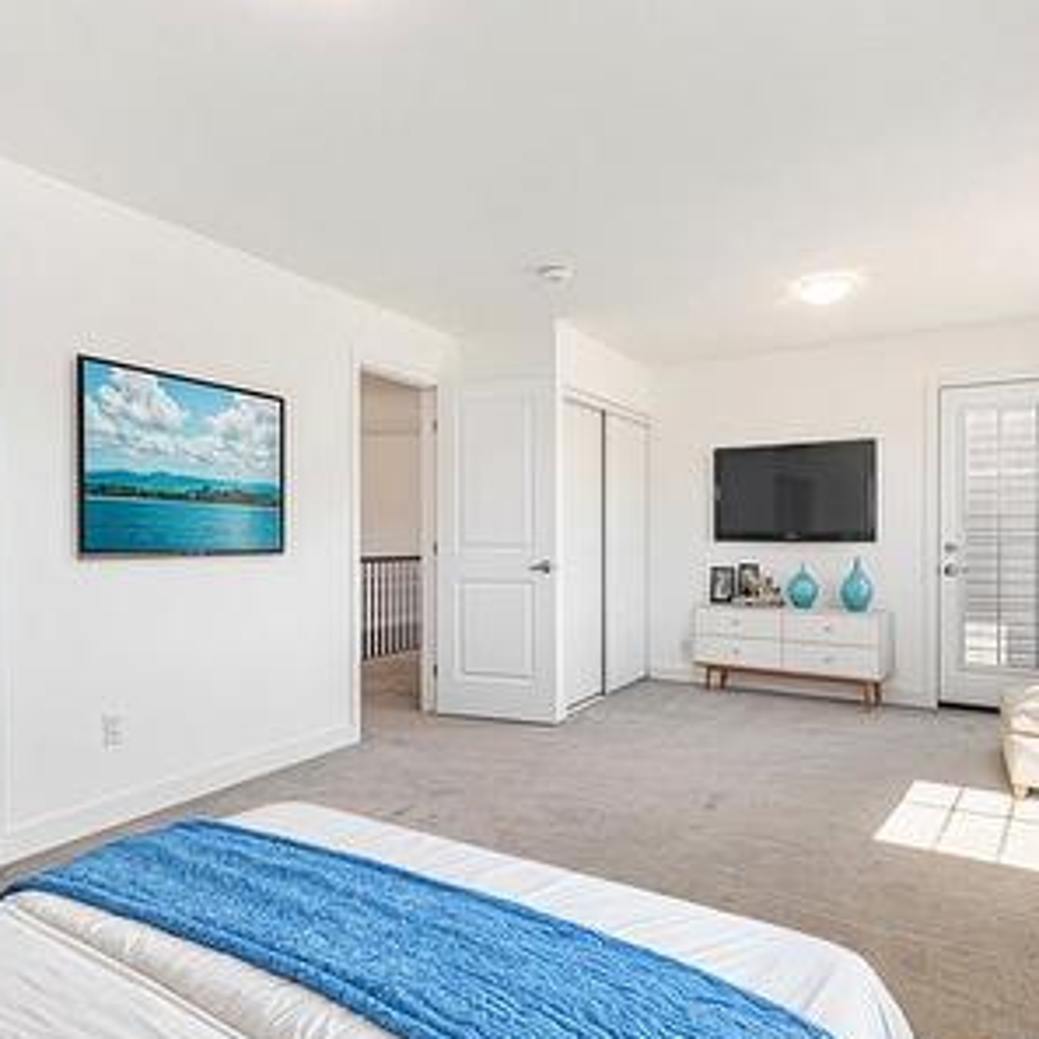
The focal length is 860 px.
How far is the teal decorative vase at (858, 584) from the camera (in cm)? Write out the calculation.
Opposite edges: (857, 557), (857, 613)
True size ≈ 37.4 cm
Apparent size = 613 - 557 = 56 px
Depth = focal length · true size / apparent size = 860 · 37.4 / 56 = 574.4 cm
